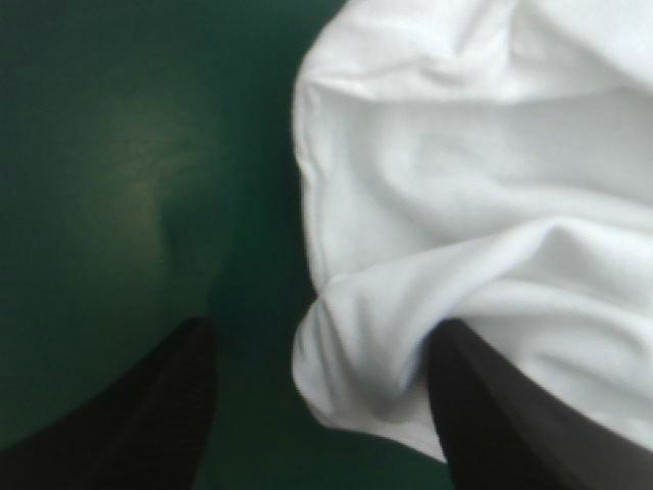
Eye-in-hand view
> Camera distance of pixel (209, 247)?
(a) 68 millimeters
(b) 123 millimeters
(b)
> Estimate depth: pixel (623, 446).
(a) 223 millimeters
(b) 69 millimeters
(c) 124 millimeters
(b)
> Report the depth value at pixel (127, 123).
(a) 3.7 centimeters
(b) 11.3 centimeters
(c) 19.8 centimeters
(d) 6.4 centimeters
(b)
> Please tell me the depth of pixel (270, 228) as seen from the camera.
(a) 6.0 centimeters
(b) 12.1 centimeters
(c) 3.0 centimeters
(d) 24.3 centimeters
(b)
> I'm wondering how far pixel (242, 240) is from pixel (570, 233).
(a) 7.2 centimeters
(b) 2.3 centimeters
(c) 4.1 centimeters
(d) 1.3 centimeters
(a)
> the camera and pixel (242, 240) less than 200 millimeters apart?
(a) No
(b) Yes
(b)
